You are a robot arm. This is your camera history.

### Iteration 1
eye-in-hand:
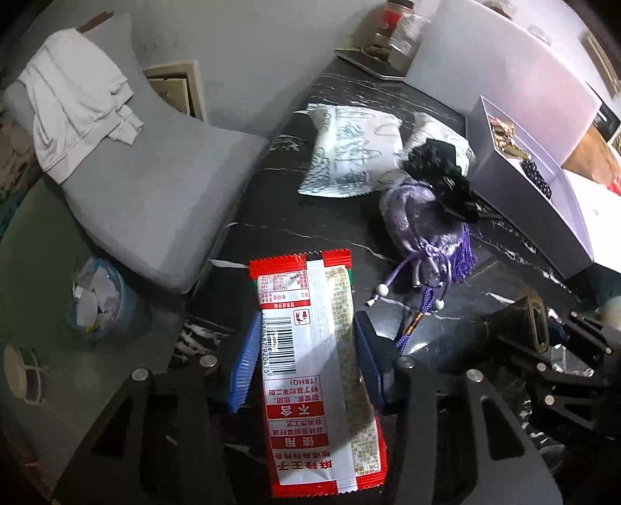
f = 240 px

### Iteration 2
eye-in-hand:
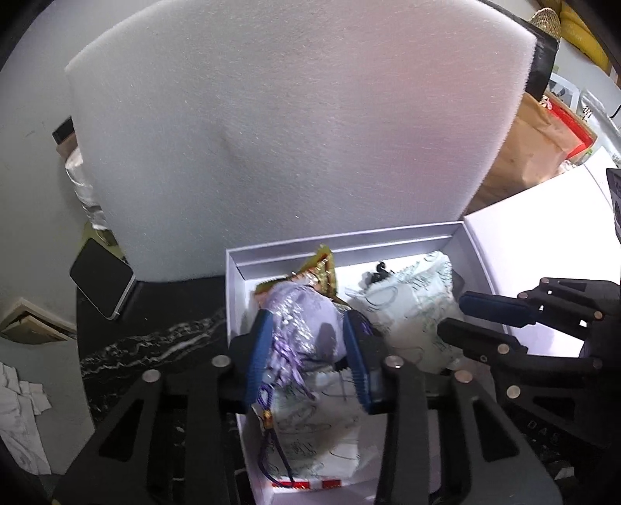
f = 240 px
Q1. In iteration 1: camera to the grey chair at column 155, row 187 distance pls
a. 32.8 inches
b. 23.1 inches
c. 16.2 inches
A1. b

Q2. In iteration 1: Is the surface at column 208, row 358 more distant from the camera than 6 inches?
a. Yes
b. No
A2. b

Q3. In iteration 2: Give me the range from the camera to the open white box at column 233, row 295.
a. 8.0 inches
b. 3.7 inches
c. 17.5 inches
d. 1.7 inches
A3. a

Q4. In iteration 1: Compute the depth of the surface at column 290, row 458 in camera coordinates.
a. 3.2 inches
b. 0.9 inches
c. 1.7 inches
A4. a

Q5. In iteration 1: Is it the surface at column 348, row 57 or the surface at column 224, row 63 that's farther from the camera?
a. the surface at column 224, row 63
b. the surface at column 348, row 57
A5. a

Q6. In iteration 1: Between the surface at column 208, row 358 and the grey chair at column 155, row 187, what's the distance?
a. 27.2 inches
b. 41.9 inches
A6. a

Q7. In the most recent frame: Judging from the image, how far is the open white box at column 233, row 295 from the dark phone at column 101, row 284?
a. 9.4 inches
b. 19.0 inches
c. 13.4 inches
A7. a

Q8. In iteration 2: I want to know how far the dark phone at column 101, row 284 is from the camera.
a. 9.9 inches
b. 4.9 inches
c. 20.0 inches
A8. a

